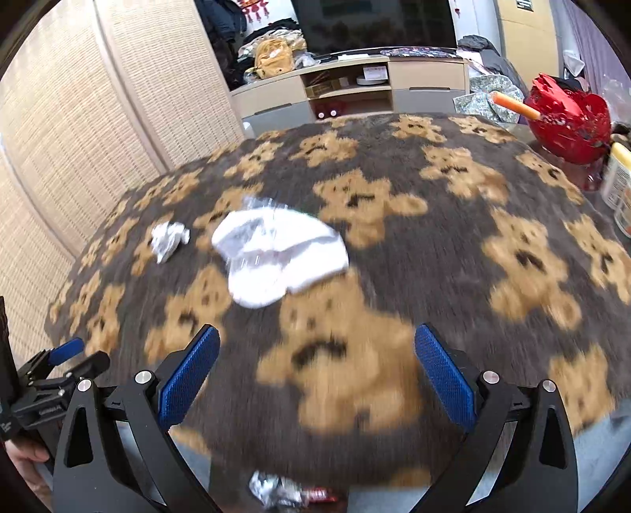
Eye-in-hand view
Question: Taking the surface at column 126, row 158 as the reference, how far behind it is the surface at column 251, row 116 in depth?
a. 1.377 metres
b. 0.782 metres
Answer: b

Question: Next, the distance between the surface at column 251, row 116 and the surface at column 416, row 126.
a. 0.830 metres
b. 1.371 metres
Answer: b

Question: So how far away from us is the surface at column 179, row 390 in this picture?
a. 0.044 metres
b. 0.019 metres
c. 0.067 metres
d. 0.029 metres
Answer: c

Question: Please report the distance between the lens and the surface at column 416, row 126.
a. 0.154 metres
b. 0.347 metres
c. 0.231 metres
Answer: b

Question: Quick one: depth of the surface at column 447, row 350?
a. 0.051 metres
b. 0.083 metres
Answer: b

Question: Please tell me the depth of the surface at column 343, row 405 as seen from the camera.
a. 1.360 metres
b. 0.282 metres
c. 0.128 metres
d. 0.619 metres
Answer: c

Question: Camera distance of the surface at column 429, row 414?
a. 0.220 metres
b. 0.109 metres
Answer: b

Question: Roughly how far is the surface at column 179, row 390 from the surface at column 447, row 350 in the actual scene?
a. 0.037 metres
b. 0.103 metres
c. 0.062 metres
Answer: b

